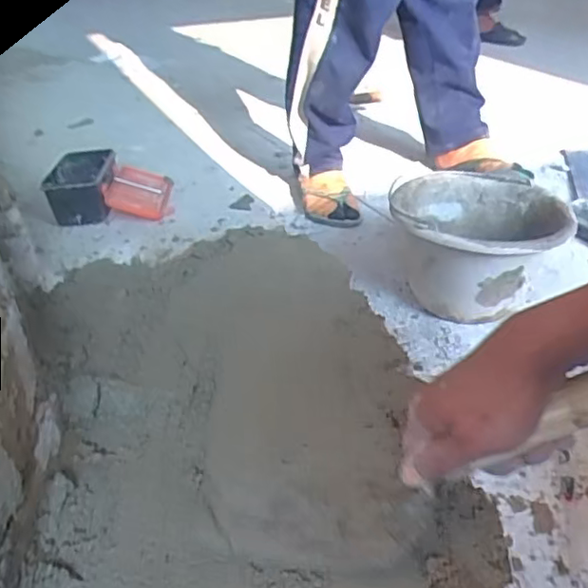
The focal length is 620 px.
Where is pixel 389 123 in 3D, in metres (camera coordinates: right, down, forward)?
(0.278, -0.493, 1.790)

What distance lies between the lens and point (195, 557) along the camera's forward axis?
0.438 m

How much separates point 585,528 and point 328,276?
1.243 feet

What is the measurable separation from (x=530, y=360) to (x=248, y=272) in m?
0.418

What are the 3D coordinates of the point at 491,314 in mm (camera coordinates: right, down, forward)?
(290, 31, 905)

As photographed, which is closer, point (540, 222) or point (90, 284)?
point (90, 284)

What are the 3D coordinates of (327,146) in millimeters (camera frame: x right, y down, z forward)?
(67, -297, 1246)

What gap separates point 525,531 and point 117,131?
0.993m

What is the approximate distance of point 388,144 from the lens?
1.550 m

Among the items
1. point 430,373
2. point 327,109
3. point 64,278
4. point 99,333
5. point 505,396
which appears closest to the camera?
point 505,396

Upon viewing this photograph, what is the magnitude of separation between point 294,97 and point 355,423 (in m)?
0.796

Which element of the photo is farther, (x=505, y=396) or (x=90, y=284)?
(x=90, y=284)

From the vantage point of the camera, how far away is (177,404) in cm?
54.8

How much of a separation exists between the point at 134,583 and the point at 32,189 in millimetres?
682

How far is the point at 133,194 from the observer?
34.95 inches

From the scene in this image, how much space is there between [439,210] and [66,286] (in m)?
0.588

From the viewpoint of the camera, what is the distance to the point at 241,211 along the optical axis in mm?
858

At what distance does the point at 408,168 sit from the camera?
1532 mm

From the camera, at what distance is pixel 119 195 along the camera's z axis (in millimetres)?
868

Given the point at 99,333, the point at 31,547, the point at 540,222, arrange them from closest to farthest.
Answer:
the point at 31,547 < the point at 99,333 < the point at 540,222

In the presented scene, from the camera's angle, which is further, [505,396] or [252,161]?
[252,161]

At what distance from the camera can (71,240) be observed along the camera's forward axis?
2.694 feet

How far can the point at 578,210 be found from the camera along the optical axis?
1.163 m
